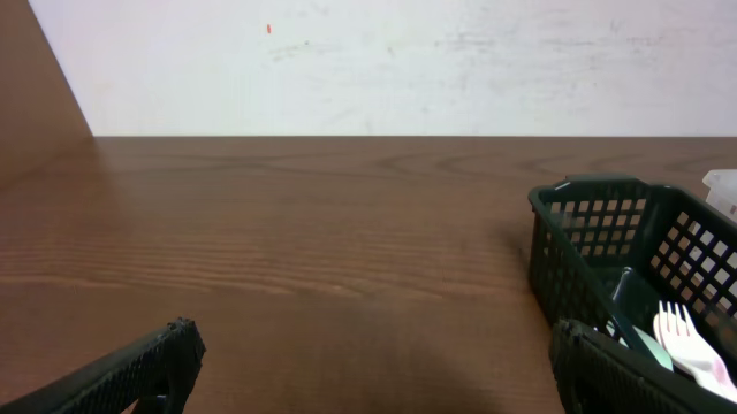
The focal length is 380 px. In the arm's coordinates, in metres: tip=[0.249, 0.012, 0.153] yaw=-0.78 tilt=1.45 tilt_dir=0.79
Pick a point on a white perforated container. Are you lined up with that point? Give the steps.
White perforated container: pixel (720, 178)
Going straight down, the gripper lands: below the picture
Gap right in the picture ≈ 0.288 m
Gap up in the picture ≈ 0.208 m
Picture right, in the arm's axes = (cos(yaw), sin(yaw)) = (cos(-0.78), sin(-0.78)) = (0.711, -0.703)
Picture up, in the arm's axes = (-sin(yaw), cos(yaw)) = (0.703, 0.711)
Move = gap right * picture right + gap up * picture up = 0.288 * (0.711, -0.703) + 0.208 * (0.703, 0.711) = (0.351, -0.055) m
Goal = tip + move = (0.249, 0.012) + (0.351, -0.055) = (0.600, -0.043) m
Distance to move = sqrt(0.351^2 + (-0.055)^2) = 0.355 m
Lined up (within 0.02 m)? 0.355 >= 0.02, so no
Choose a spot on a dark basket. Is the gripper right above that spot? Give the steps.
Dark basket: pixel (636, 243)
Going straight down, the gripper lands: below the picture
Gap right in the picture ≈ 0.229 m
Gap up in the picture ≈ 0.193 m
Picture right, in the arm's axes = (cos(yaw), sin(yaw)) = (cos(-0.78), sin(-0.78)) = (0.711, -0.703)
Picture up, in the arm's axes = (-sin(yaw), cos(yaw)) = (0.703, 0.711)
Move = gap right * picture right + gap up * picture up = 0.229 * (0.711, -0.703) + 0.193 * (0.703, 0.711) = (0.298, -0.024) m
Goal = tip + move = (0.249, 0.012) + (0.298, -0.024) = (0.547, -0.012) m
Distance to move = sqrt(0.298^2 + (-0.024)^2) = 0.299 m
Lined up (within 0.02 m)? 0.299 >= 0.02, so no
